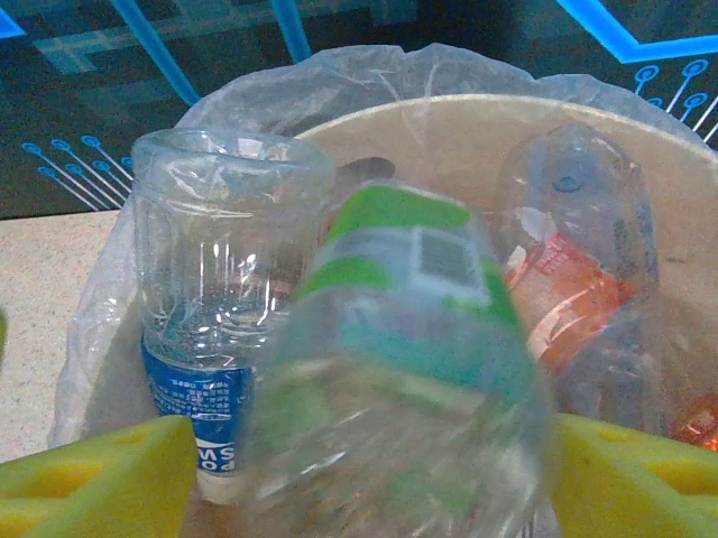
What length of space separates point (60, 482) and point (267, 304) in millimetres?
88

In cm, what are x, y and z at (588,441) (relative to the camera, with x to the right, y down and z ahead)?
(3.9, 2.9, 7.5)

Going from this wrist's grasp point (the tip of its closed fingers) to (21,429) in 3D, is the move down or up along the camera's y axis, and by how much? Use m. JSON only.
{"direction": "down", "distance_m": 0.140}

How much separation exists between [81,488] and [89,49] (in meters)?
0.407

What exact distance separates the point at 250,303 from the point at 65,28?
1.098ft

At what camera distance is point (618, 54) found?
351mm

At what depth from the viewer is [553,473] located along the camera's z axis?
0.283 ft

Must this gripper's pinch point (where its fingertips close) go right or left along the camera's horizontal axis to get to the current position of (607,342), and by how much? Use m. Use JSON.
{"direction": "right", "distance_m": 0.097}

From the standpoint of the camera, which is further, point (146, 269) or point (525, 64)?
point (525, 64)

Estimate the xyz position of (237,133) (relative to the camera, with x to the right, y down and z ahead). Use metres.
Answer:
(-0.049, -0.055, 0.173)

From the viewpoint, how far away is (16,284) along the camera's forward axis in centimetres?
56.4

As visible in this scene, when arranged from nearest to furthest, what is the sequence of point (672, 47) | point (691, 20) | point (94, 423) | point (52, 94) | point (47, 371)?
point (94, 423), point (691, 20), point (672, 47), point (52, 94), point (47, 371)

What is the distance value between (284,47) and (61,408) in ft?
1.016

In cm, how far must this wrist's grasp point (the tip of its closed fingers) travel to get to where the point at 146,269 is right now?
11.0

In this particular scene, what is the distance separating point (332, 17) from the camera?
328 mm

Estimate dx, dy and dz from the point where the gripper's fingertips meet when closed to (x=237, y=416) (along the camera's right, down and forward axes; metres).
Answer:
(-0.045, 0.016, 0.062)

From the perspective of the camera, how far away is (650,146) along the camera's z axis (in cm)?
15.6

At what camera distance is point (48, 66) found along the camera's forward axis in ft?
1.225

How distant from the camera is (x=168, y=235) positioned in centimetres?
15.5

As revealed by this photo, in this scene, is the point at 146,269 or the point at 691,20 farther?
the point at 691,20

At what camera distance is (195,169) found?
0.151 m

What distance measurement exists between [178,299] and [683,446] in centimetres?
14.4

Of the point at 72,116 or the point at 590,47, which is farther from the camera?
the point at 72,116

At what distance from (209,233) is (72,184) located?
0.493 m

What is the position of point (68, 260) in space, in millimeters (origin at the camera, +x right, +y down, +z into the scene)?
(-378, -17, 563)

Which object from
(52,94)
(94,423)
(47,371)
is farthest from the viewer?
(47,371)

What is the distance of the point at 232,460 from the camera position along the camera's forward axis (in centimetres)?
16.1
